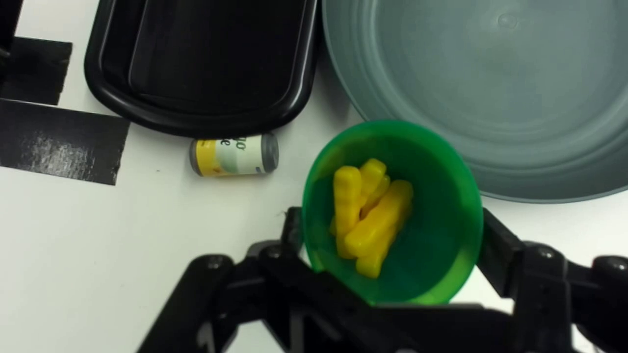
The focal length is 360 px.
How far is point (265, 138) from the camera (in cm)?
22.7
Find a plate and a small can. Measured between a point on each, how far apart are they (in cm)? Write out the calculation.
Plate: at (500, 71), depth ≈ 24.6 cm
Small can: at (241, 156), depth ≈ 22.6 cm
Difference across the image ≈ 18.3 cm
Depth difference = 24.6 − 22.6 = 2.0 cm
Straight-line distance = √(difference across the image² + depth difference²) = √(18.3² + 2.0²) = 18.4 cm
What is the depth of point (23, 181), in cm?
25.9
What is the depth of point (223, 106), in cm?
25.2
